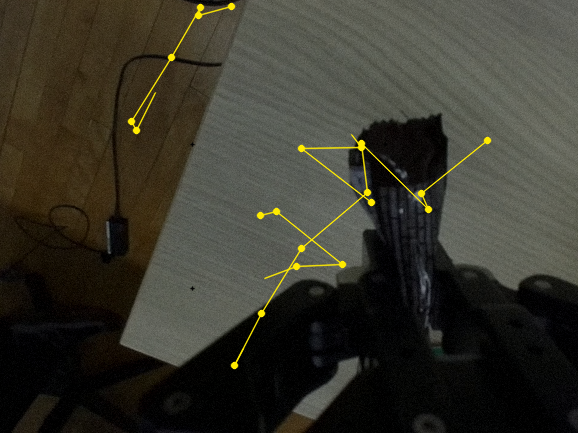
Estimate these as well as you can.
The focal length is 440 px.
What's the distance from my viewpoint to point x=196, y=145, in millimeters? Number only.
276
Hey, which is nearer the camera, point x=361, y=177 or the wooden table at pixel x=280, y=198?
point x=361, y=177
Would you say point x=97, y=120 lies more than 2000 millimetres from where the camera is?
No.
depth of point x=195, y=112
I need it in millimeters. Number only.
1040
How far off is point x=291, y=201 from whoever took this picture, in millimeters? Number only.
285
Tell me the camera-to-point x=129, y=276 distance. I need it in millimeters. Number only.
1335
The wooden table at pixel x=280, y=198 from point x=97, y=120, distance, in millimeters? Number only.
957
